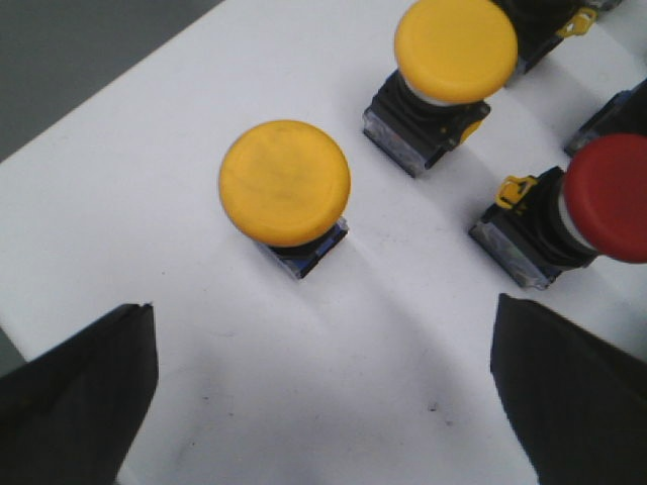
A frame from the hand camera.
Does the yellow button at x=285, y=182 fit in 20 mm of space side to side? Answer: No
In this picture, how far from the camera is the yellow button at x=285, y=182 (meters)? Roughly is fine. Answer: 0.14 m
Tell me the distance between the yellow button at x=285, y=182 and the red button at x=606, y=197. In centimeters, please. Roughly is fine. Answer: 9 cm
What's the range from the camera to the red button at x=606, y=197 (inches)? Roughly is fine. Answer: 6 in
